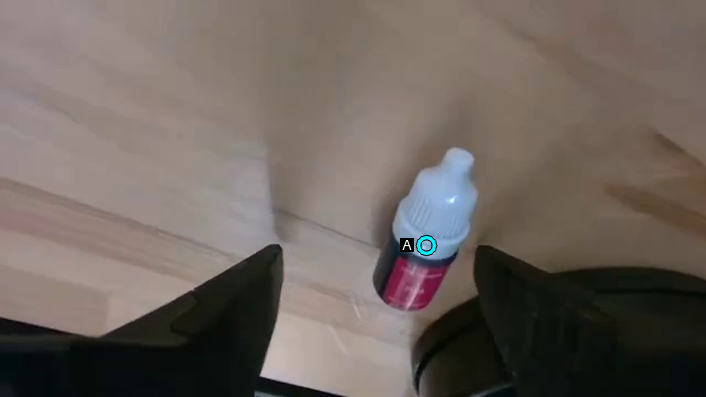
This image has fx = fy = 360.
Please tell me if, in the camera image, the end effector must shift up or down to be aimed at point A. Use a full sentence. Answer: In the camera picture, the jaws need to travel toward point A by going up.
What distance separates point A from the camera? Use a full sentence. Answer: The range from the camera to point A is 8 centimeters.
